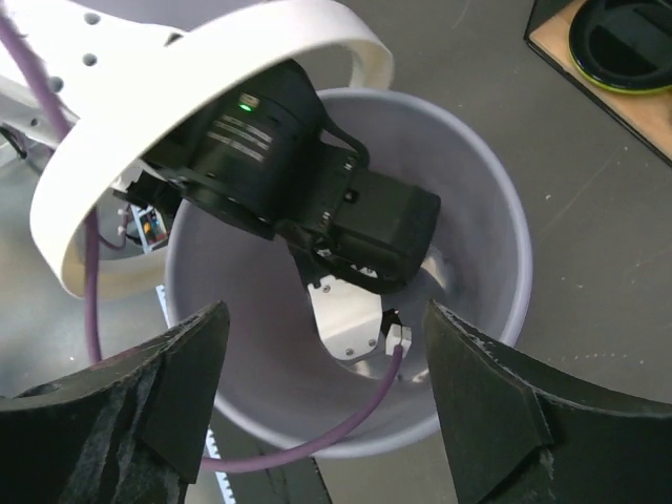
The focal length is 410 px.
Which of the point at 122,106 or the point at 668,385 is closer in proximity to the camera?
the point at 122,106

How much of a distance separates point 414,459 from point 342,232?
0.360m

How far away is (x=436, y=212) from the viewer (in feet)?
0.737

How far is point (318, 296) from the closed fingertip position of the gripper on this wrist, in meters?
0.186

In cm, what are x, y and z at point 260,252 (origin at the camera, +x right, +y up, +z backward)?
(-7.3, 0.3, -40.2)

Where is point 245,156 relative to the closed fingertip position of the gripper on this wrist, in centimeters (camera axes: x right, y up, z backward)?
(-3.8, 6.5, -4.0)

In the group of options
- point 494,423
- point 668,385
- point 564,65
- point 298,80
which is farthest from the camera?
point 564,65

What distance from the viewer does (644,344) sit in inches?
17.44

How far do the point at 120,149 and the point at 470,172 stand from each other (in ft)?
0.766

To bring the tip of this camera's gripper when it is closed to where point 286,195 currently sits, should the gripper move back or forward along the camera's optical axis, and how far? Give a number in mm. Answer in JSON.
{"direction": "forward", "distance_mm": 71}

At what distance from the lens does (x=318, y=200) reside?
0.229m

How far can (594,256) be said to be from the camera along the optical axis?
474 millimetres

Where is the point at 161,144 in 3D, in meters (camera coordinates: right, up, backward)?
(-0.079, 0.050, -0.185)

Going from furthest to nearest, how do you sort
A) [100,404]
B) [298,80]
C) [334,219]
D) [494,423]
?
[334,219], [298,80], [494,423], [100,404]

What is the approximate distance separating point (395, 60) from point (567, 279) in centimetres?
38.2

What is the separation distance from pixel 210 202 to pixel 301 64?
517 mm

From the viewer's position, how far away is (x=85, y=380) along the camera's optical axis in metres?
0.079

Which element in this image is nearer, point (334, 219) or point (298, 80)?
point (298, 80)

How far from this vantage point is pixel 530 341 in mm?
472

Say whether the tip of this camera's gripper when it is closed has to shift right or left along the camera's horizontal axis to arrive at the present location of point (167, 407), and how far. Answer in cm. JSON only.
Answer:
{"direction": "left", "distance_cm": 3.5}

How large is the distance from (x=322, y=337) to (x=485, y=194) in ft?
0.534

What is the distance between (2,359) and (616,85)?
0.952 metres

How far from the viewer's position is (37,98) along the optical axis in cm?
18.7

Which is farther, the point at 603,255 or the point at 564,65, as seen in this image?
the point at 564,65

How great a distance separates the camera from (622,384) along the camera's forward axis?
44.0 centimetres

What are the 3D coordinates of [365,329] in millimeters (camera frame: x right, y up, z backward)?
(23, -57, -322)

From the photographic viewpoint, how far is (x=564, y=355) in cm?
46.0
